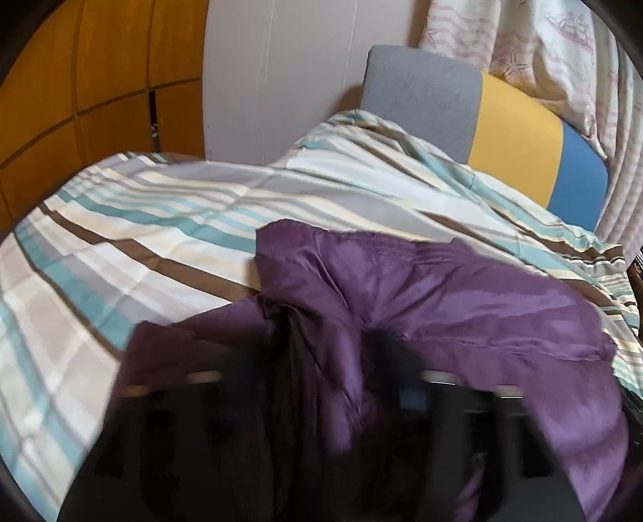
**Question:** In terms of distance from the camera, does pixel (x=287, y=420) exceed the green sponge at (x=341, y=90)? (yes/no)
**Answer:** There isn't a green sponge in this view.

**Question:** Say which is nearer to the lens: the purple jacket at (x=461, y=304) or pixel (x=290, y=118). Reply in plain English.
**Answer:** The purple jacket at (x=461, y=304) is closer.

